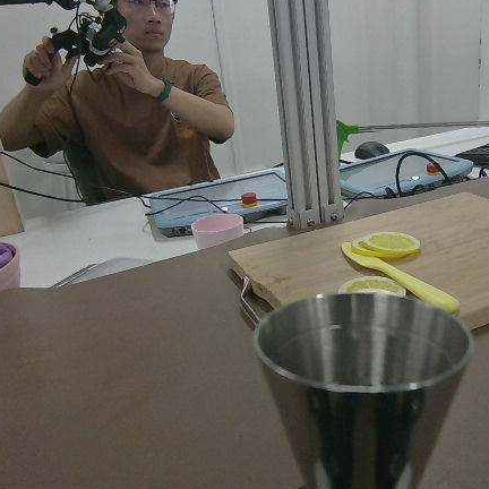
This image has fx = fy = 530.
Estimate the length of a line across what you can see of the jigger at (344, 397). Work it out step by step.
Actual span ≈ 3.7 cm
Edge pixels: (274, 397), (452, 397)
Span in pixels = 452 - 274 = 178 px
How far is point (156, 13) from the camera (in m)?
1.40
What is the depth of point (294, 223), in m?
0.64
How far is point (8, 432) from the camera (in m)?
0.35
